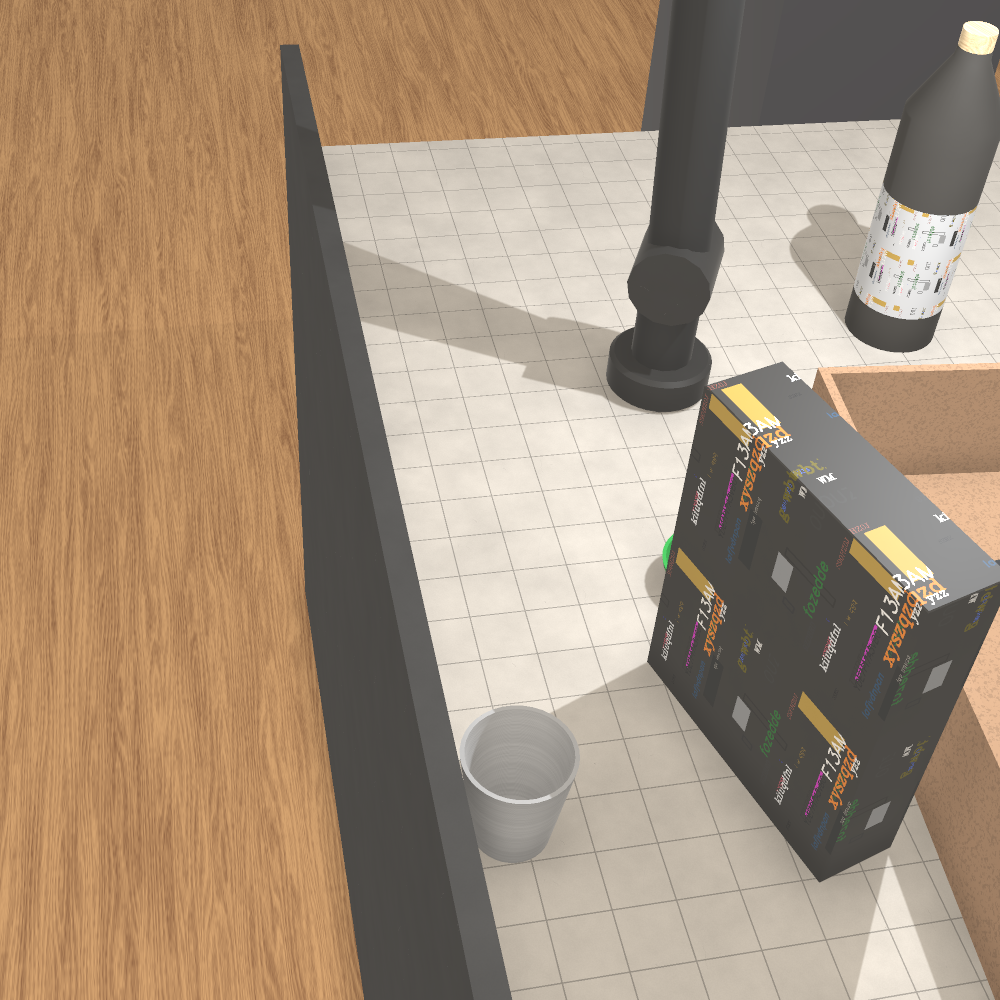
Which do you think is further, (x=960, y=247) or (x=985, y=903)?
(x=960, y=247)

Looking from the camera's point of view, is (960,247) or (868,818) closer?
(868,818)

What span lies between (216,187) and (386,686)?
207.8 cm

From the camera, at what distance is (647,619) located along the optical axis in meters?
1.105

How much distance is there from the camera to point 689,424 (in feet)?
4.202

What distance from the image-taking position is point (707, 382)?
130.1cm

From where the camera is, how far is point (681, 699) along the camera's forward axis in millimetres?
1041

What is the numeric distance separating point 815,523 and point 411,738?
0.961 feet

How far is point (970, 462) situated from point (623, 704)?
0.422 meters

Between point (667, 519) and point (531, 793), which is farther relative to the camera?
point (667, 519)

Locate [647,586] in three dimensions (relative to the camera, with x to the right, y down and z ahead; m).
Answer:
(0.118, 0.069, 1.131)

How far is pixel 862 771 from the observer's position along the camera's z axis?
33.78 inches

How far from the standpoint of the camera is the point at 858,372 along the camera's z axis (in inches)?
45.47

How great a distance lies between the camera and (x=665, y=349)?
1262 millimetres

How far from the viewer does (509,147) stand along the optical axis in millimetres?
1620

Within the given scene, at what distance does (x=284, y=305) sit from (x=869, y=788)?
6.339ft

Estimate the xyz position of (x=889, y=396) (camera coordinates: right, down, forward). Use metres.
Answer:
(0.324, -0.086, 1.177)
